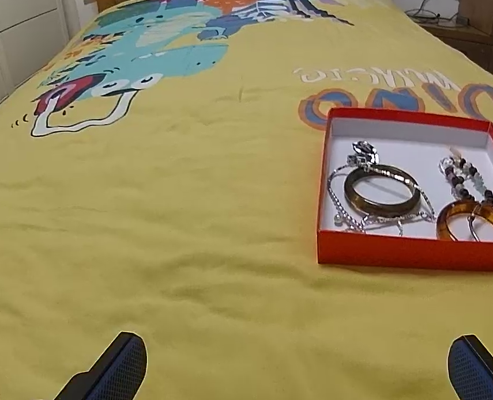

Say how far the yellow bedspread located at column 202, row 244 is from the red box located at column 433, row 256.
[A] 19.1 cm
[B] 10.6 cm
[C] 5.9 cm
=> A
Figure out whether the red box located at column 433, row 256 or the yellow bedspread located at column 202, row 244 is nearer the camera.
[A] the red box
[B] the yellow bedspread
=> A
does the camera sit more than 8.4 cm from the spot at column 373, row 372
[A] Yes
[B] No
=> A
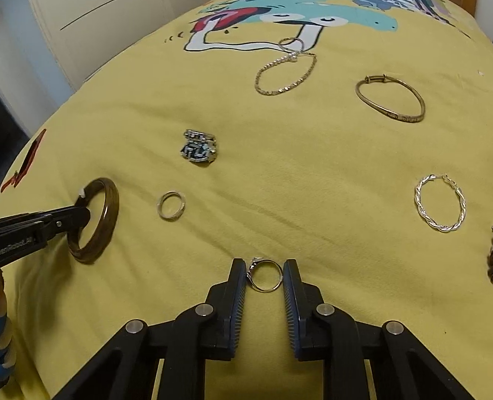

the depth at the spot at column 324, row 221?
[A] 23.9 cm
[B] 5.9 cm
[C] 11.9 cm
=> C
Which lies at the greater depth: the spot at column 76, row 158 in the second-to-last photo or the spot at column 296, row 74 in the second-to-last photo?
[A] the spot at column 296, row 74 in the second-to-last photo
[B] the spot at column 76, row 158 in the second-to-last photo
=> A
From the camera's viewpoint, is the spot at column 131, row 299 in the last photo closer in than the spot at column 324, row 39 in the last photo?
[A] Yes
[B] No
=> A
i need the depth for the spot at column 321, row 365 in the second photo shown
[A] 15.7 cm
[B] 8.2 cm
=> B
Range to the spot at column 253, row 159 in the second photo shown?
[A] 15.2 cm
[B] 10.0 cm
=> A
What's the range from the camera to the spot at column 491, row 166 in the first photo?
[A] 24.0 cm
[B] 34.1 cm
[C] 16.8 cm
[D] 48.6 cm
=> B
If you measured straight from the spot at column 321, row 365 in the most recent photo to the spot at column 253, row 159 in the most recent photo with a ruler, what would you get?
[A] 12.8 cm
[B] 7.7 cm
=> A
